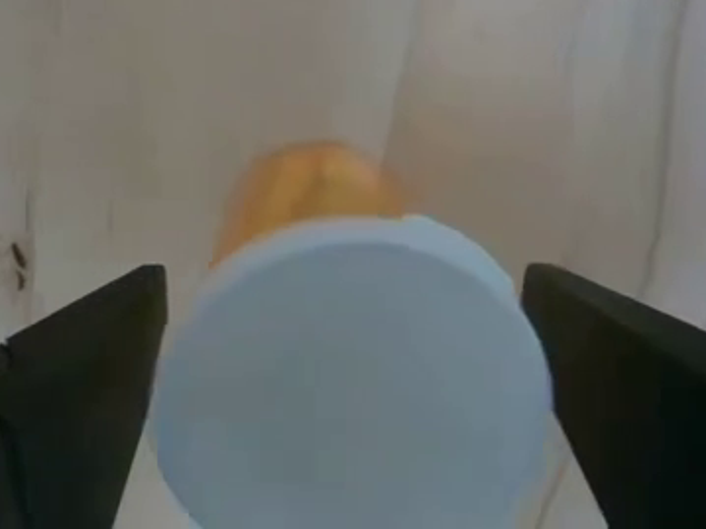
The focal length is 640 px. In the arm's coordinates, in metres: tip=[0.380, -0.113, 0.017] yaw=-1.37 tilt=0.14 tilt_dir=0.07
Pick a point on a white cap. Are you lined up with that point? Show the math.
White cap: pixel (351, 400)
Spot straight below the gripper: (345, 287)
Gap right in the picture ≈ -0.004 m
Gap up in the picture ≈ 0.004 m
Picture right, in the arm's axes = (cos(yaw), sin(yaw)) = (cos(-1.37), sin(-1.37)) = (0.199, -0.980)
Picture up, in the arm's axes = (-sin(yaw), cos(yaw)) = (0.980, 0.199)
Move = gap right · picture right + gap up · picture up = -0.004 · (0.199, -0.980) + 0.004 · (0.980, 0.199) = (0.003, 0.005) m
Target = tip + move = (0.380, -0.113) + (0.003, 0.005) = (0.383, -0.108) m
Distance to move = √(0.003² + 0.005²) = 0.006 m
Lined up (within 0.02 m)? 0.006 < 0.02, so yes
